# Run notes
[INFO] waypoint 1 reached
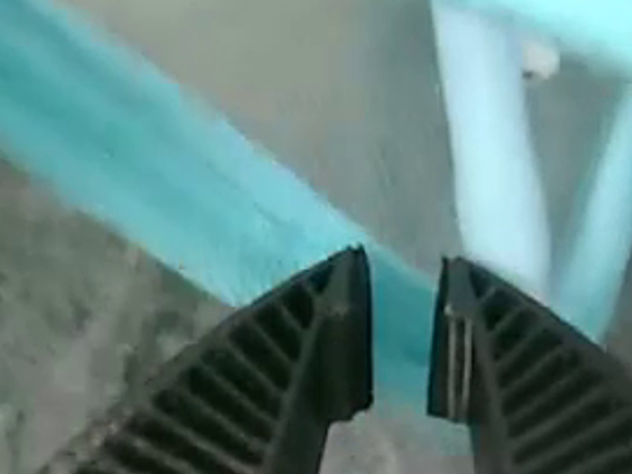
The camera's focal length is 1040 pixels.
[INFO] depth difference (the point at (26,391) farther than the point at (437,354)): 4.7cm
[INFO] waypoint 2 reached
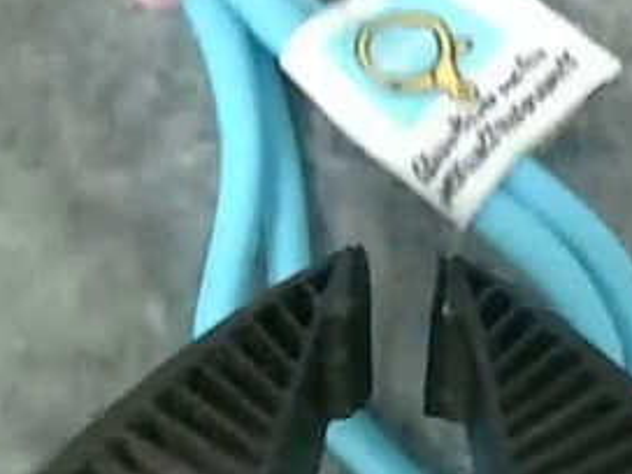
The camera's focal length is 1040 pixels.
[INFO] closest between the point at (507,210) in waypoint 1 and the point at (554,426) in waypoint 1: the point at (554,426) in waypoint 1
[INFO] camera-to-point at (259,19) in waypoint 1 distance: 18.5cm
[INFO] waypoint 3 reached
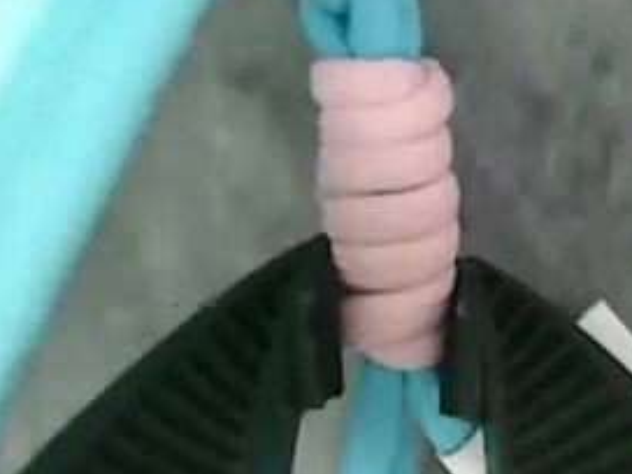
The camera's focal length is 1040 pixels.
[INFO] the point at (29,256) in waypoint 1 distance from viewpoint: 17.7cm
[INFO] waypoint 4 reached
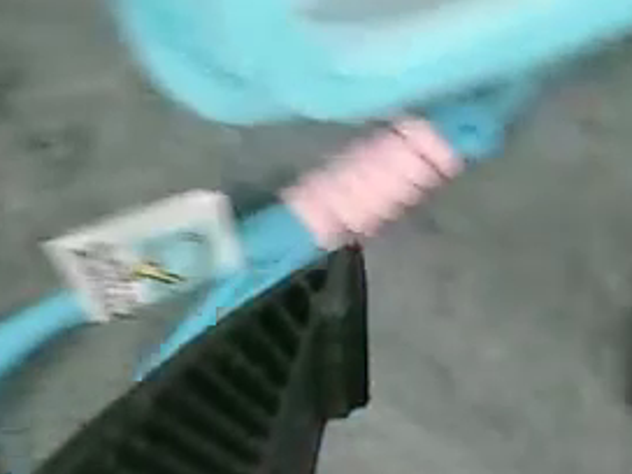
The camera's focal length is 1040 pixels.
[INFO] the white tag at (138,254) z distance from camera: 21.7cm
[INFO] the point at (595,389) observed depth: 22.8cm
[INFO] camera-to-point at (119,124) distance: 21.3cm
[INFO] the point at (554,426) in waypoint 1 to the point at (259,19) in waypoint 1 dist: 10.6cm
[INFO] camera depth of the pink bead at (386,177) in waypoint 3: 11.9cm
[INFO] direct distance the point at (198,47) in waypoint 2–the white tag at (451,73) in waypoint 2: 3.4cm
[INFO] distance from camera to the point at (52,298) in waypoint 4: 21.7cm
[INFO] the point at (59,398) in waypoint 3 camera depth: 14.5cm
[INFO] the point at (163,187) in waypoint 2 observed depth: 13.8cm
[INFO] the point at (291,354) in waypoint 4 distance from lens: 11.7cm
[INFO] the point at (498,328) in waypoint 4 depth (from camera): 22.5cm
